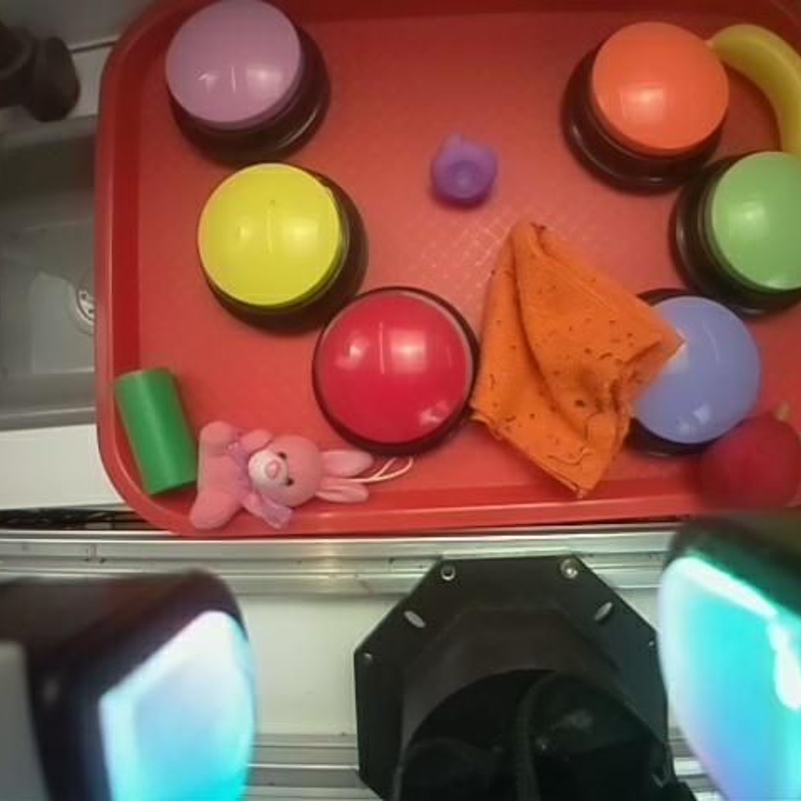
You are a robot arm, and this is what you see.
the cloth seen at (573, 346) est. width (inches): 3.4
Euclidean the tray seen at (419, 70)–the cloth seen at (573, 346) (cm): 18.1
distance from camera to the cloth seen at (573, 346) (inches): 10.1
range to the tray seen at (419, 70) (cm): 29.9
